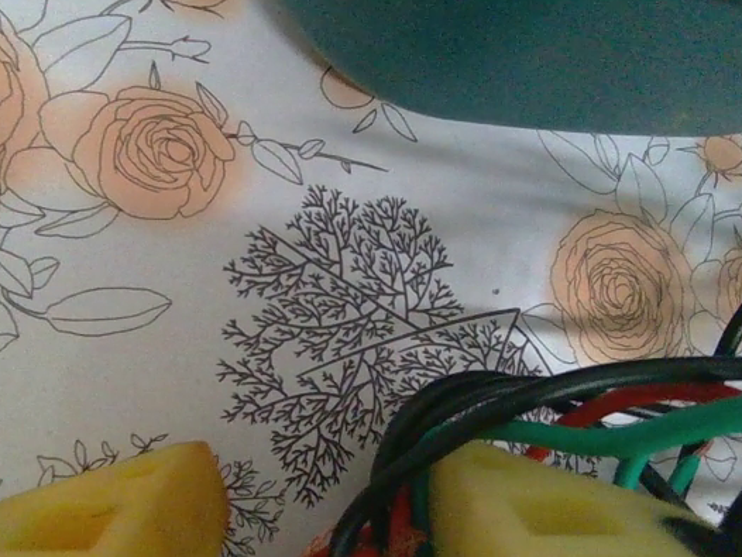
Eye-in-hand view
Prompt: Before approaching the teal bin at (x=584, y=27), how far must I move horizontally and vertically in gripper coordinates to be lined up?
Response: 3.7 centimeters right, 6.9 centimeters up.

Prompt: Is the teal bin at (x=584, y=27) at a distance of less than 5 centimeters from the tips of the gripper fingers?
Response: No.

